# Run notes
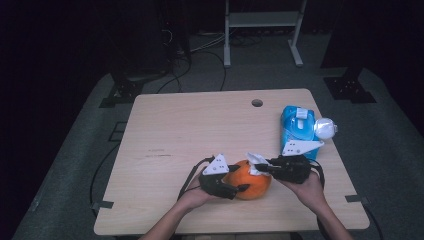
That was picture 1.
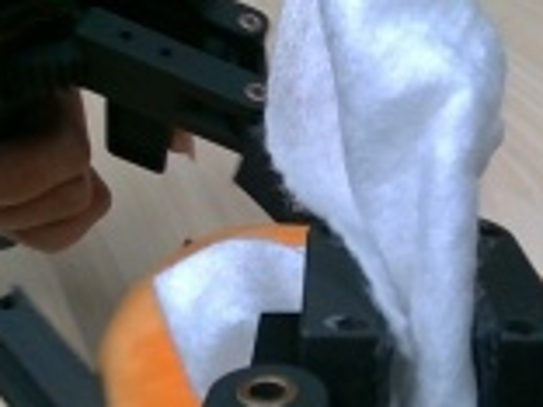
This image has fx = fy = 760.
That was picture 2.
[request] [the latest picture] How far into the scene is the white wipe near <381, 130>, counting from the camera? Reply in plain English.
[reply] It's 8.5 centimetres away.
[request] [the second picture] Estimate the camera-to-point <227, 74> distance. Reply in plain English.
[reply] Maybe 18.0 centimetres.
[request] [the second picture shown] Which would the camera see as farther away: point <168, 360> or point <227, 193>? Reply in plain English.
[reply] Point <227, 193>, I'd say.
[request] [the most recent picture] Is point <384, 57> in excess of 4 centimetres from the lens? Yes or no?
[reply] yes
